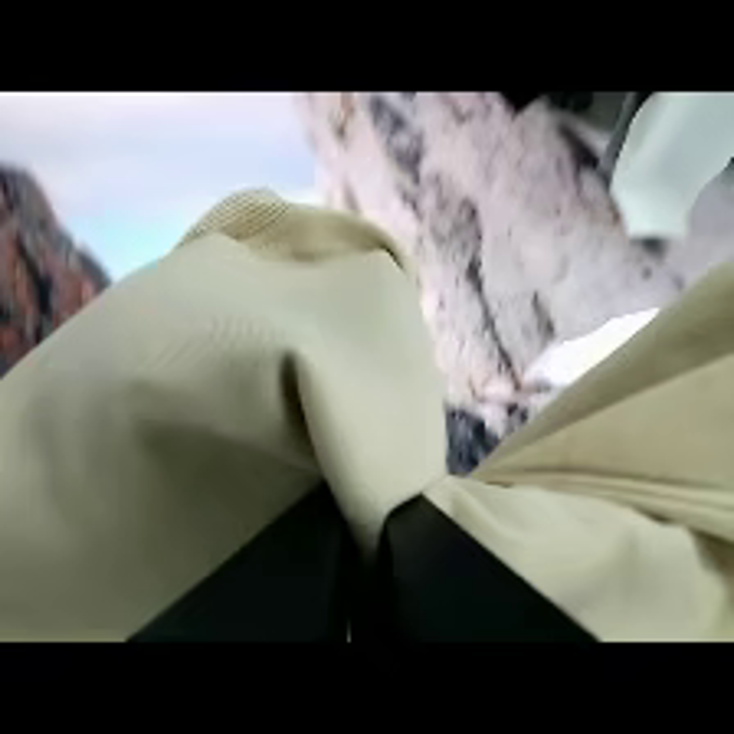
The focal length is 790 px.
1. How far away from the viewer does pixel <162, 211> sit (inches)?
Maybe 27.9 inches.
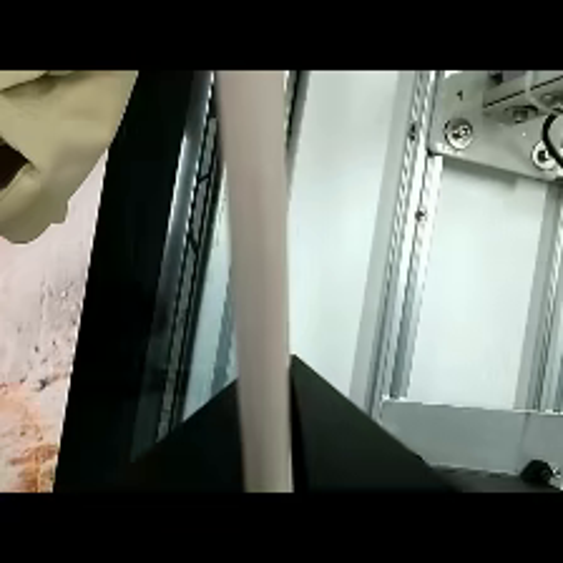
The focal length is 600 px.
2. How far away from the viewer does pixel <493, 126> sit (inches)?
Maybe 15.0 inches.
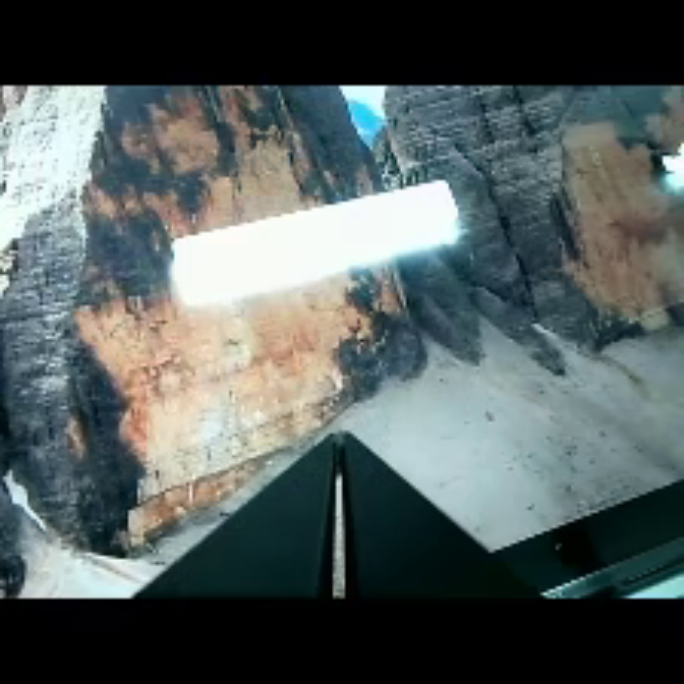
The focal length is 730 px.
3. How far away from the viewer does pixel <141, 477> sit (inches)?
Maybe 19.4 inches.
